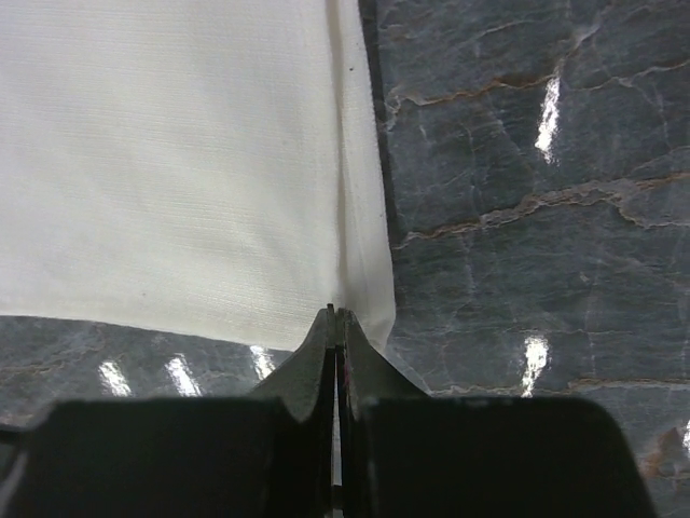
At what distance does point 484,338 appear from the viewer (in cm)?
14.9

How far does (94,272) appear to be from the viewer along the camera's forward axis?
18.9 centimetres

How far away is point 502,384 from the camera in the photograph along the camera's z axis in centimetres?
15.7

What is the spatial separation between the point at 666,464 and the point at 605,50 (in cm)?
14.7

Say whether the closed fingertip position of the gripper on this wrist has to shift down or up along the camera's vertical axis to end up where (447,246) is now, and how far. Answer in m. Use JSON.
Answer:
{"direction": "up", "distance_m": 0.025}

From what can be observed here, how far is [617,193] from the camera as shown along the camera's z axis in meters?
0.11

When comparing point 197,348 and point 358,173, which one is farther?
point 197,348

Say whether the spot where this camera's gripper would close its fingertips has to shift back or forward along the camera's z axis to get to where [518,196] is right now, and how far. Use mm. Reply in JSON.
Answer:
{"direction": "back", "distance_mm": 27}

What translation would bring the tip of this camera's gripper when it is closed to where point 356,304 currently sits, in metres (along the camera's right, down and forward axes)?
(0.007, -0.004, 0.007)

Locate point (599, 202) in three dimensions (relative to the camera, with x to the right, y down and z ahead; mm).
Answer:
(71, -16, 116)

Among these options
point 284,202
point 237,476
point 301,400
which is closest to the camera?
point 237,476

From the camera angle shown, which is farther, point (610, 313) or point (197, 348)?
point (197, 348)

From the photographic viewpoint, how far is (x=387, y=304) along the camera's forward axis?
0.15 m

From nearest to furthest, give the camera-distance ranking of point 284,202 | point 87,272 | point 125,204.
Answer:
point 284,202 < point 125,204 < point 87,272

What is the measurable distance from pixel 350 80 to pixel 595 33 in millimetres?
60

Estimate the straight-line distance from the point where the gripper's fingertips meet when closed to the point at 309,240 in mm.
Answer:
29

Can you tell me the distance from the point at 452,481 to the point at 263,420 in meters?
0.01

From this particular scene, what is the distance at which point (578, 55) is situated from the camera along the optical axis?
101 mm

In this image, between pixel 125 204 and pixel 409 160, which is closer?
pixel 409 160

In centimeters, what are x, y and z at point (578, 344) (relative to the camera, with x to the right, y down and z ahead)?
(7.9, 2.8, 14.0)

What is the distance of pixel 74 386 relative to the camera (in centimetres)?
25.2

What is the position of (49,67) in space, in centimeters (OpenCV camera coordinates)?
(-10.1, -6.6, 14.4)

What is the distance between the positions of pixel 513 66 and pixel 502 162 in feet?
0.08

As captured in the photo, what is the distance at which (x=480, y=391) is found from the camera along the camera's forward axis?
0.16 metres

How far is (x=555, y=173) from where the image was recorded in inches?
4.55

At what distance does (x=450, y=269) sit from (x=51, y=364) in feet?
0.79

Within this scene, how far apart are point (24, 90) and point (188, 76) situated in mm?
72
